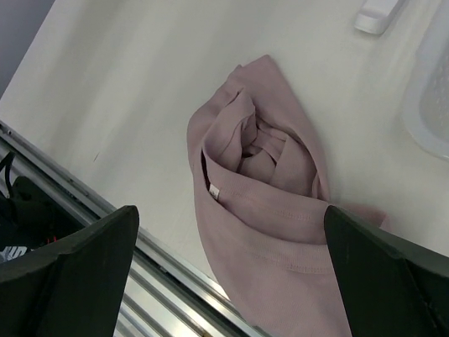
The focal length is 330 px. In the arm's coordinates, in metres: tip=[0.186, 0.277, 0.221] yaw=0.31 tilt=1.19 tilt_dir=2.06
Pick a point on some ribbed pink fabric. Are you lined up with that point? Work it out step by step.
Ribbed pink fabric: at (253, 146)
Where the gripper would land if lowered straight down: (306, 239)
Error right in the picture ≈ -0.053 m
Error up in the picture ≈ 0.101 m
Picture right, in the arm's axes = (cos(yaw), sin(yaw)) = (cos(0.31), sin(0.31)) = (0.952, 0.305)
Picture up, in the arm's axes = (-sin(yaw), cos(yaw)) = (-0.305, 0.952)
Move = error right × picture right + error up × picture up = -0.053 × (0.952, 0.305) + 0.101 × (-0.305, 0.952) = (-0.081, 0.080) m
Target = tip + move = (0.186, 0.277) + (-0.081, 0.080) = (0.105, 0.357) m
Distance to move = √((-0.081)² + 0.080²) = 0.114 m
Lined up (within 0.02 m)? 0.114 ≥ 0.02, so no
